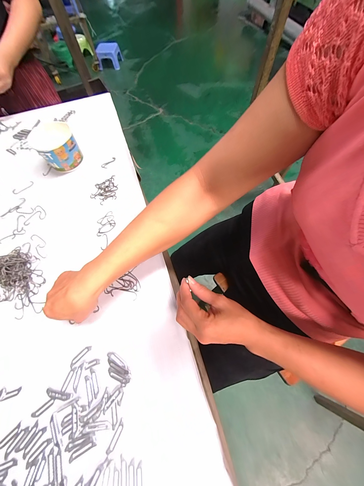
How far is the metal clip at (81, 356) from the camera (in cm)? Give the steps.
Edge pixels: (70, 367), (91, 346)
Actual size ≈ 4.8 cm
Size in the image = √((91 - 70)² + (367 - 346)²) = 30 px
Focal length ≈ 190 px
Distance from the camera = focal length · actual size / size in the image = 190 · 4.8 / 30 = 30.4 cm
